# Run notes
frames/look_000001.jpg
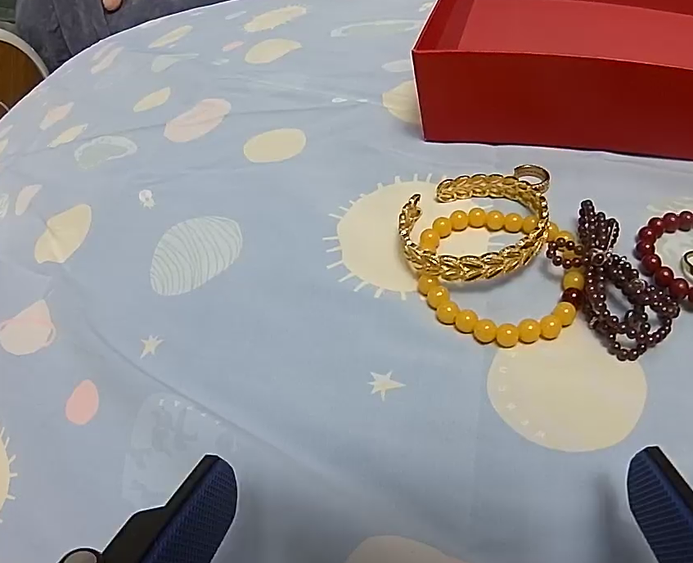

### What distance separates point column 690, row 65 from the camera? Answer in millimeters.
Depth: 254 millimetres.

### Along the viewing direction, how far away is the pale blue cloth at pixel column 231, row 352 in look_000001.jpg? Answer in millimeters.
Somewhere near 177 millimetres.

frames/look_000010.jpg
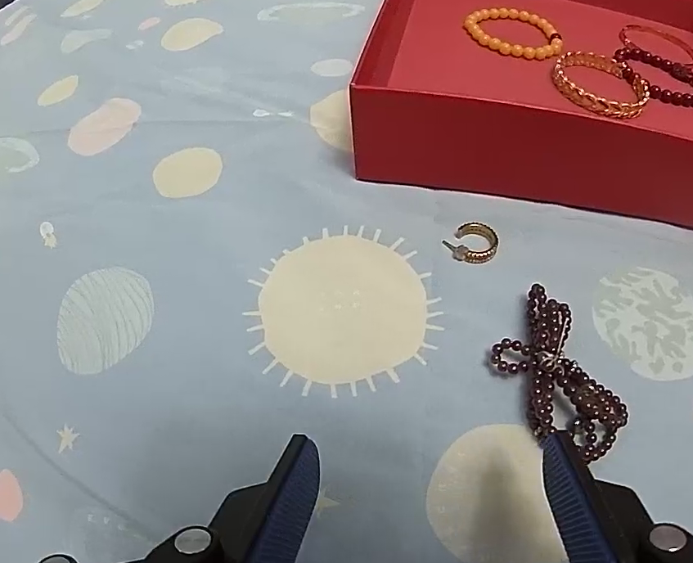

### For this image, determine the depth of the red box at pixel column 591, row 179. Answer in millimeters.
183 millimetres or so.

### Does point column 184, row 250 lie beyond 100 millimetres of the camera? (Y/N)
Y

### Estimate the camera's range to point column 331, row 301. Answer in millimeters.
181 millimetres.

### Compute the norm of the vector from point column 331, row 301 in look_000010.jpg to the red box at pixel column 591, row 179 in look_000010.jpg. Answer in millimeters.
My estimate is 114 millimetres.

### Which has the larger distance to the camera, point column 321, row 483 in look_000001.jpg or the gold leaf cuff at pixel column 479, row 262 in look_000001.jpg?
The gold leaf cuff at pixel column 479, row 262 in look_000001.jpg is the farther one.

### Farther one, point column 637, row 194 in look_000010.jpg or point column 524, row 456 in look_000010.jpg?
Point column 637, row 194 in look_000010.jpg.

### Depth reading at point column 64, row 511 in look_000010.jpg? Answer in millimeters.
Roughly 141 millimetres.

